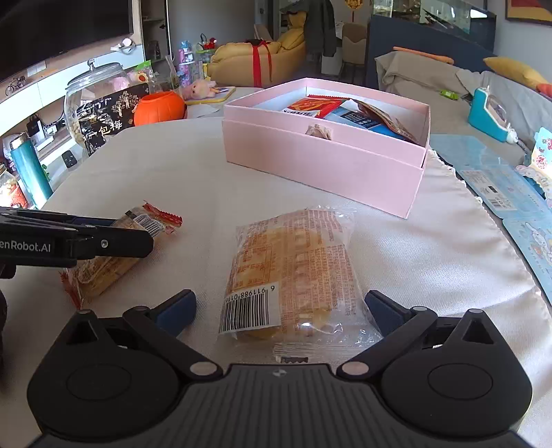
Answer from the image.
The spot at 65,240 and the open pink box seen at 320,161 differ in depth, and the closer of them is the spot at 65,240.
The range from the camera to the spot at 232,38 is 134 inches.
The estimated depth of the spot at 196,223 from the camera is 8 inches.
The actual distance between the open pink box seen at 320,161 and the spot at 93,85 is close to 32 inches.
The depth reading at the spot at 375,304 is 4 inches.
